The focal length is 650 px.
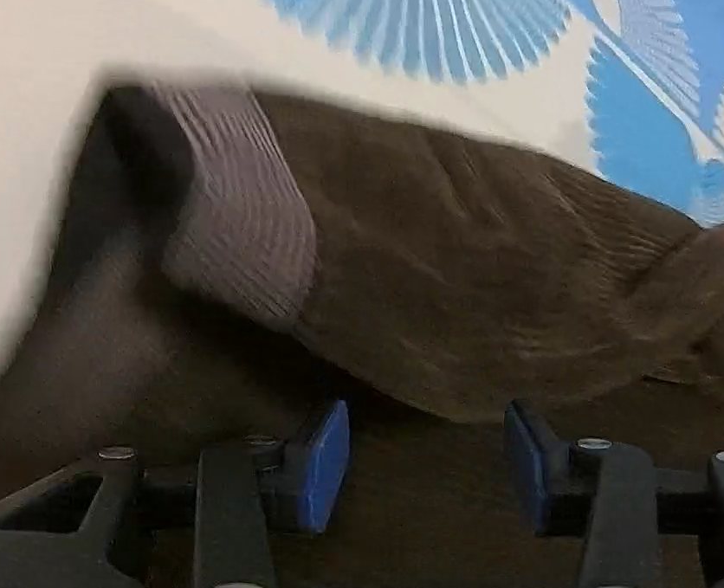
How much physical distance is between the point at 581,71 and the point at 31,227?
339 mm

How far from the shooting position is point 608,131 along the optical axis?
390mm

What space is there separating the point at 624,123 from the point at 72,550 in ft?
1.382

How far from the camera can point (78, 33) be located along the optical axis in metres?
0.233

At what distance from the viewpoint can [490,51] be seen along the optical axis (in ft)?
1.140

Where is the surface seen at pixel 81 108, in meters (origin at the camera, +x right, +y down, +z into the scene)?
(-0.114, -0.072, 0.232)

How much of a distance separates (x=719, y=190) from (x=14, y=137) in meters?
0.481

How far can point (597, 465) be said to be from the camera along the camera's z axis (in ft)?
0.306

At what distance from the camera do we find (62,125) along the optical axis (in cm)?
22.8

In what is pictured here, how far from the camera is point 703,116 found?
0.458m

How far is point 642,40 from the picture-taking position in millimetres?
430

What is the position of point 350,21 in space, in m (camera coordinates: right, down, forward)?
(-0.008, -0.136, 0.301)

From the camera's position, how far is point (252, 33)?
274 mm

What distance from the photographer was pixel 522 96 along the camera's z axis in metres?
0.354

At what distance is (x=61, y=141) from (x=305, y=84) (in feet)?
0.377

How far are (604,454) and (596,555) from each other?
0.102 ft

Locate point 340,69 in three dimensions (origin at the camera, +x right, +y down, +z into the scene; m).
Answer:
(-0.012, -0.107, 0.295)
